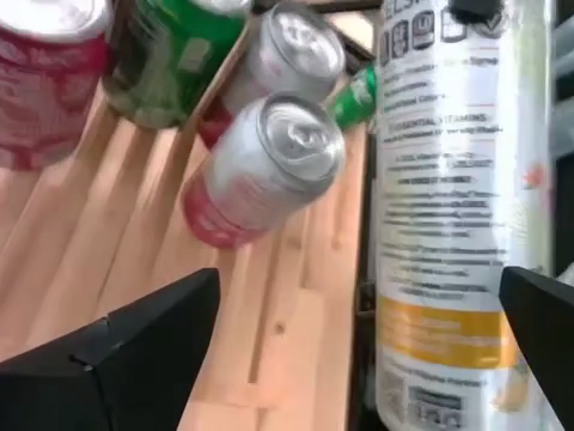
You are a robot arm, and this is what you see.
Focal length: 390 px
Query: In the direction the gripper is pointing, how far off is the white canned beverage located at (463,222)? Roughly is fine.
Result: about 1 cm
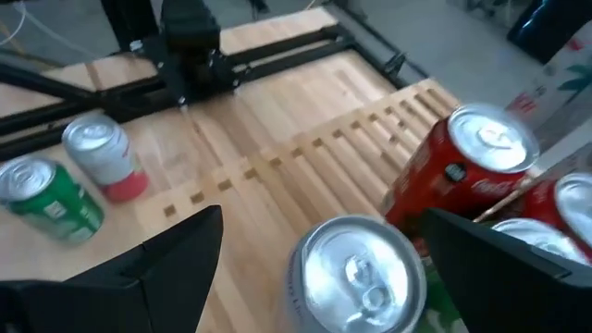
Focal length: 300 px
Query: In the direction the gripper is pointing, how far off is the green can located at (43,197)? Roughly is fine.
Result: about 18 cm
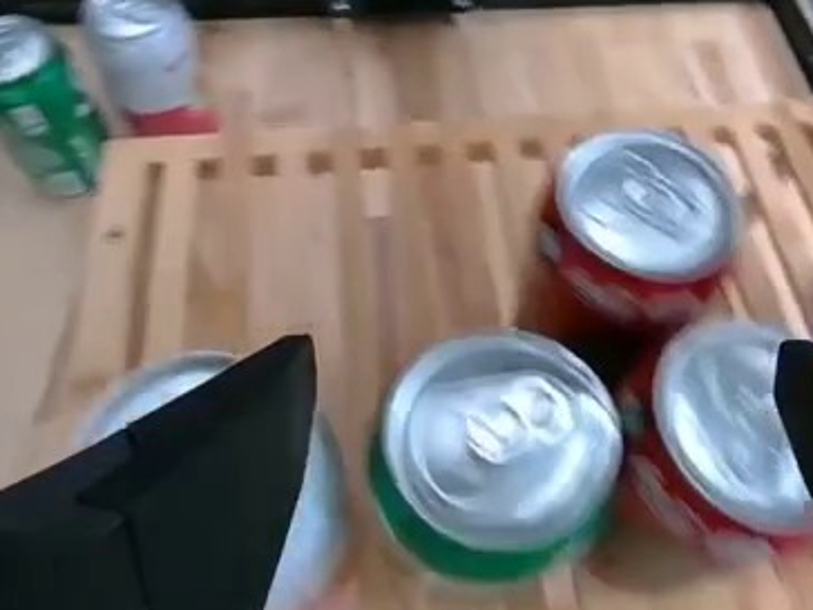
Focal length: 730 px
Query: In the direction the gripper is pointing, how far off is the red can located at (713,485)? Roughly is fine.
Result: about 5 cm
